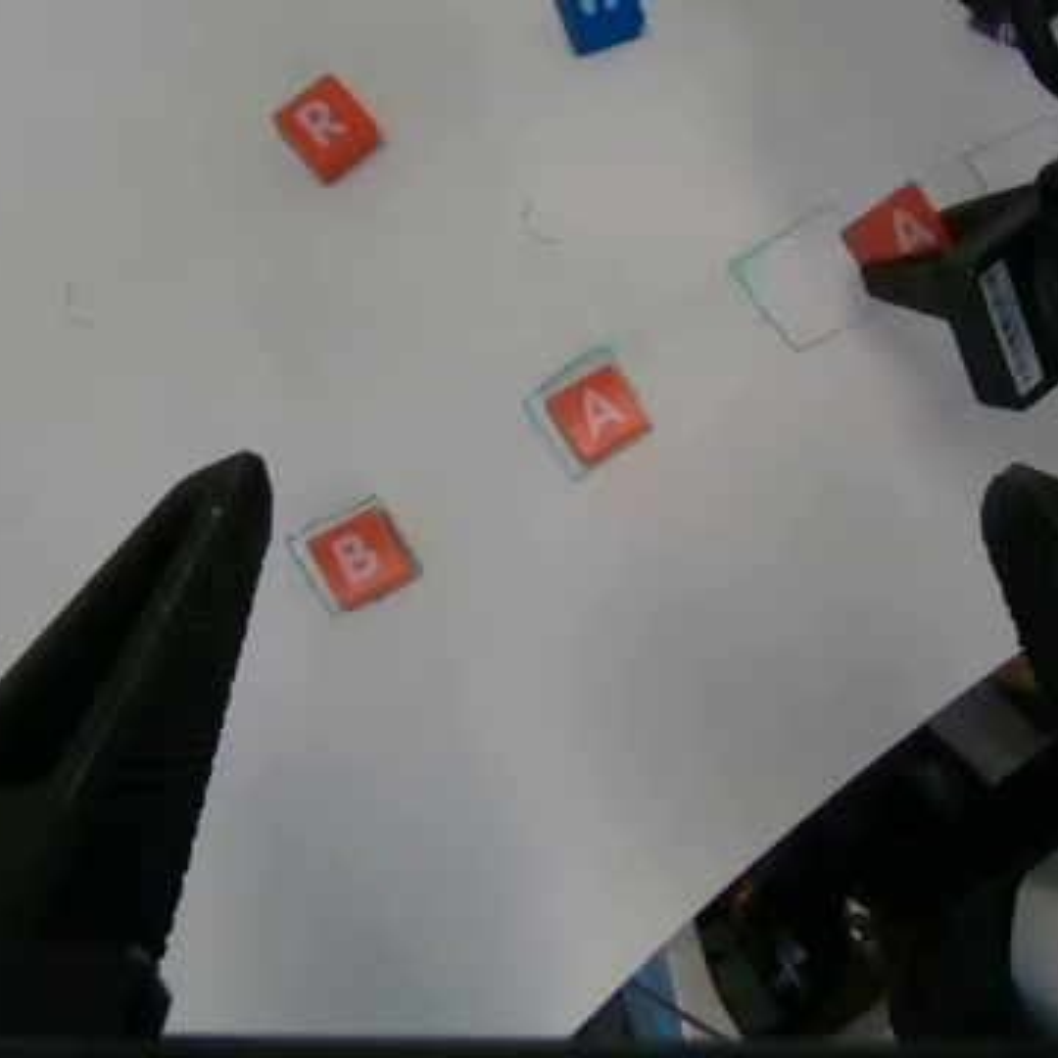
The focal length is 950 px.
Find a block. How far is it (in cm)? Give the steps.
Location: (324, 127)
Opposite edges: (302, 95), (353, 160)
Apparent span = sqrt((353 - 302)**2 + (160 - 95)**2) = 83 px
Real span ~ 3.1 cm
Depth = focal length * real span / apparent span = 950 * 3.1 / 83 = 35.5 cm
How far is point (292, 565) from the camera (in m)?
0.372
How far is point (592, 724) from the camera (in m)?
0.381
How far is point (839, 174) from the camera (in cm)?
41.6
